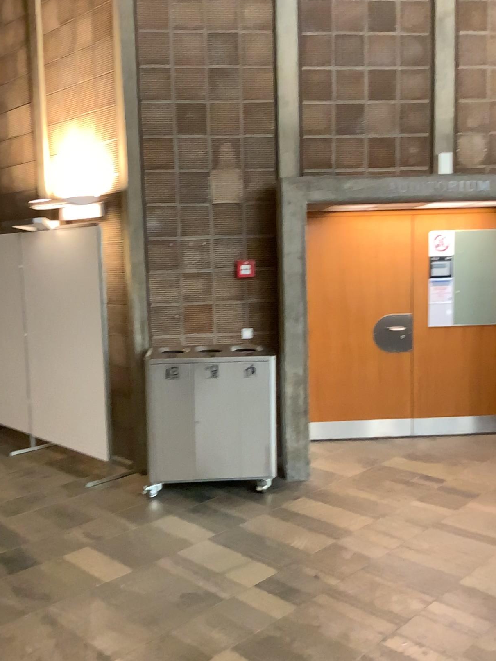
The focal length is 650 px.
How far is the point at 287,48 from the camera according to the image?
15.9ft

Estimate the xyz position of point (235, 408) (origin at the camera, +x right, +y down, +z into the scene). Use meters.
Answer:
(-0.09, 0.55, 4.59)

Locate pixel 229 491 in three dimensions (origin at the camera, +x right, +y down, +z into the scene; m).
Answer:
(-0.13, 1.15, 4.68)

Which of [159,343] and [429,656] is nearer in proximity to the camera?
[429,656]

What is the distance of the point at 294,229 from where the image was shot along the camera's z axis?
15.5 ft

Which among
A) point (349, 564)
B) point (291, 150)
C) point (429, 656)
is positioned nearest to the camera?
point (429, 656)

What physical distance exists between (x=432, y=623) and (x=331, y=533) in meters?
1.03

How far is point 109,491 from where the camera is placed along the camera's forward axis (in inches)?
185

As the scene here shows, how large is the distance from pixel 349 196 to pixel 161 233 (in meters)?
1.44

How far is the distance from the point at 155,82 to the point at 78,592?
3546 millimetres

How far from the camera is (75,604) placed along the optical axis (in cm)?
320

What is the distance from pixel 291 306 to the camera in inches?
188

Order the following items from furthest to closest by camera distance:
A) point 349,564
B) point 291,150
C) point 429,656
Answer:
1. point 291,150
2. point 349,564
3. point 429,656

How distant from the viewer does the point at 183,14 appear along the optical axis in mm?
4824

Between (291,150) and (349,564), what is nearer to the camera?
(349,564)

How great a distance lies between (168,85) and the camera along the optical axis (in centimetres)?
487

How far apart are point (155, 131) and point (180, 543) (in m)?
2.96

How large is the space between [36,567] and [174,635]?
1.05 metres

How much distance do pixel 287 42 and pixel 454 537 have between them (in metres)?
3.64

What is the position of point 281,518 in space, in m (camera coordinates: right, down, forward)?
(0.22, 1.20, 4.16)

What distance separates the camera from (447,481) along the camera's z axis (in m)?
4.73

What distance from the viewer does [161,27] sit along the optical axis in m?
4.83
